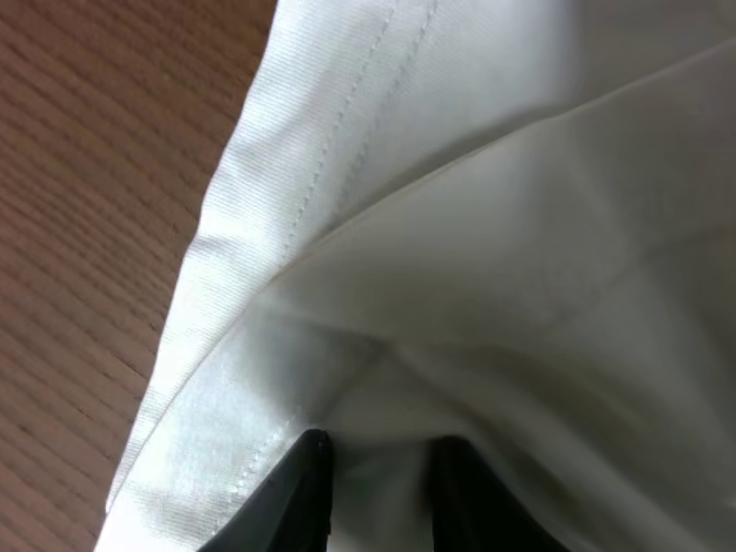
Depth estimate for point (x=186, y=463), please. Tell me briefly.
Point (x=186, y=463) sits 11 centimetres from the camera.
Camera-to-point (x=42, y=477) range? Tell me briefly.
Along the camera's viewing axis, point (x=42, y=477) is 12 centimetres out.
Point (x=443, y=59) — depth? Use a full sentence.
The estimated depth of point (x=443, y=59) from the camera is 8 centimetres.
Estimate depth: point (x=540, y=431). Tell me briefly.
The image puts point (x=540, y=431) at a depth of 9 centimetres.
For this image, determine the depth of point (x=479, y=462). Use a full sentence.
The distance between the camera and point (x=479, y=462) comes out to 8 centimetres.
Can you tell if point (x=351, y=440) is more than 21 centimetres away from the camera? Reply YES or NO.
NO.
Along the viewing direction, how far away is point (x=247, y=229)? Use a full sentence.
From where the picture was taken, point (x=247, y=229) is about 9 centimetres away.
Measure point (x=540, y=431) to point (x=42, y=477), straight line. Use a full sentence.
A string stretched from point (x=540, y=431) to point (x=42, y=477) would measure 11 centimetres.
